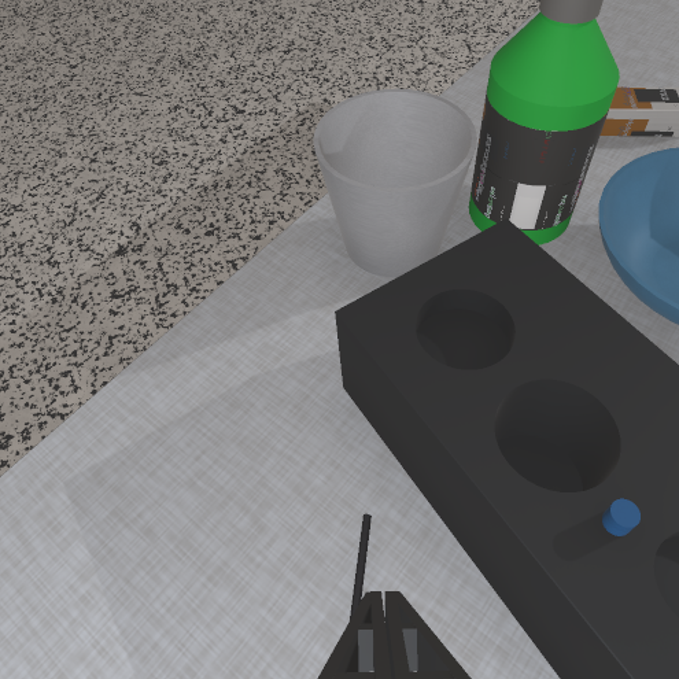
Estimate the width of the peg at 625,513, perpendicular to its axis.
10 mm.
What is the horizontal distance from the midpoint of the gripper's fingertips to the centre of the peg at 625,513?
95 mm.
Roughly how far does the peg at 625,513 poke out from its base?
10 mm.
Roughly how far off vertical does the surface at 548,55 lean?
36°.
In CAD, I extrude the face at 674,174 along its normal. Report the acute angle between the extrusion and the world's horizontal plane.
29°.
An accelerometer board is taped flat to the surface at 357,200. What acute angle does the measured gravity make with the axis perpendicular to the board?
81°.
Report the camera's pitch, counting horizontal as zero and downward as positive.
56°.
